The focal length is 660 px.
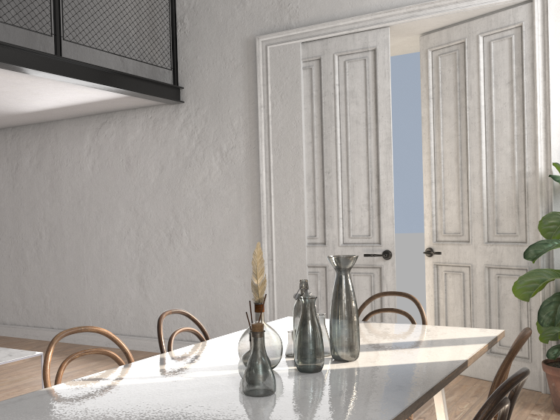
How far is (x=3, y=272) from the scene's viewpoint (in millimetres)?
7660

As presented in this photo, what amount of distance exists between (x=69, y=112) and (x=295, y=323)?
199 inches

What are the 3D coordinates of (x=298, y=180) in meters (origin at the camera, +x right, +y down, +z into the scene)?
(0.16, -0.26, 5.73)

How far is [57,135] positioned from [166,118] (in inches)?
60.8

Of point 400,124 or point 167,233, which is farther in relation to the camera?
point 400,124

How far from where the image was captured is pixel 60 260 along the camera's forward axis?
23.6ft

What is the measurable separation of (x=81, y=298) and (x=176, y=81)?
2.61m

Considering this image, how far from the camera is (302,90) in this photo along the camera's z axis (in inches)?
226

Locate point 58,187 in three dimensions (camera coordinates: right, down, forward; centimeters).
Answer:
(-247, -26, 719)

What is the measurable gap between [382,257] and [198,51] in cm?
262

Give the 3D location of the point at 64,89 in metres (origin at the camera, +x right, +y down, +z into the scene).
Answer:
(-1.83, -1.03, 5.54)

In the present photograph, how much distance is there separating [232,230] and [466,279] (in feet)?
6.87

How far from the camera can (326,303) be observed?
565 centimetres

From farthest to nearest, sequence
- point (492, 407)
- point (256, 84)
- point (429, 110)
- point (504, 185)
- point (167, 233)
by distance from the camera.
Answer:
point (167, 233)
point (256, 84)
point (429, 110)
point (504, 185)
point (492, 407)

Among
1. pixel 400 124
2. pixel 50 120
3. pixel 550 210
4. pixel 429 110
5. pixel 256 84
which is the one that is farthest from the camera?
pixel 400 124

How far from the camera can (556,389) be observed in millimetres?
4260

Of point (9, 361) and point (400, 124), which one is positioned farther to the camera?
point (400, 124)

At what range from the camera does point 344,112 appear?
5.57 metres

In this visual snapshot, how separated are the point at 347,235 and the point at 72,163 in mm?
3306

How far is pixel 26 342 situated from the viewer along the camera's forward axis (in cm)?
718

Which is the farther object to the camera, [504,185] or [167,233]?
[167,233]

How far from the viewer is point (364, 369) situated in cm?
226

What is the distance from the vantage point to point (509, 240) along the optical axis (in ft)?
16.5
